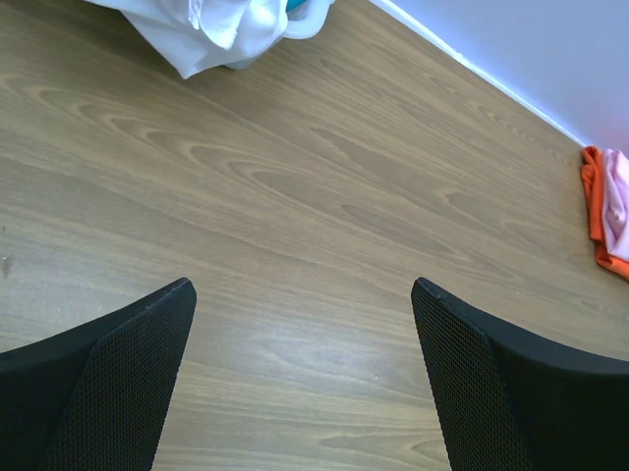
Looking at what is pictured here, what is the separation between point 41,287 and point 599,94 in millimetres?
771

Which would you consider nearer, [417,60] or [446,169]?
[446,169]

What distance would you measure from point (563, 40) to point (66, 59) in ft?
2.000

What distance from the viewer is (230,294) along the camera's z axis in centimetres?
31.2

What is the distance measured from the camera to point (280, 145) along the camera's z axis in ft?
1.229

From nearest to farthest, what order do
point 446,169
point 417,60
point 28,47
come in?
point 28,47 → point 446,169 → point 417,60

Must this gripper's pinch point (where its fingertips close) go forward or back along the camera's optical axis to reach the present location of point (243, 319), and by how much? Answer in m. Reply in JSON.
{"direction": "forward", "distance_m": 0.163}

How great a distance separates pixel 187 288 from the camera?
14.4 cm

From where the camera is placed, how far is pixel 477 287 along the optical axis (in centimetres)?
45.2

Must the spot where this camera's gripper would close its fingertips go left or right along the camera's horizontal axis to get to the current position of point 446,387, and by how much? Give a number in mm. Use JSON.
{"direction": "right", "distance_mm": 45}

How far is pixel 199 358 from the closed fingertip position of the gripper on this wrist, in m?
0.176

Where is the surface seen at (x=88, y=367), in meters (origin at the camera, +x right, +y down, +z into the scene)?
(-0.049, 0.028, 0.082)

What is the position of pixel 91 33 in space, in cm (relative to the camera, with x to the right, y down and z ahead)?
(-18.6, -17.1, 31.5)

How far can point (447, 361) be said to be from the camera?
0.366 feet

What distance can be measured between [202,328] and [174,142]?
6.16 inches

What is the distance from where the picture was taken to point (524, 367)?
7.0 centimetres

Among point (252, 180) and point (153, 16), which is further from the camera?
point (252, 180)

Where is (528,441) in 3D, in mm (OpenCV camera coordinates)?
(38, 36, 69)

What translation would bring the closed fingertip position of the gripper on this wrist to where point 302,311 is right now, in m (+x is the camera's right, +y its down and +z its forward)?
(-0.007, 0.044, 0.189)

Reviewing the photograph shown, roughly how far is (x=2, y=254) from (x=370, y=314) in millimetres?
291

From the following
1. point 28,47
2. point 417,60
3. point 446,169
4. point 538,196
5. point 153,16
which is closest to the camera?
point 153,16

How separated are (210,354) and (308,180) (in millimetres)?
185

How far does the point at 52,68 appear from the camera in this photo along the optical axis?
29.4cm

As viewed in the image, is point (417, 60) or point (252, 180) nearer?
point (252, 180)

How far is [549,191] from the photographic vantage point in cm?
58.8

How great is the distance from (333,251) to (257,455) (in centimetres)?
18.3

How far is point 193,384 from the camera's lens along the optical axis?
282mm
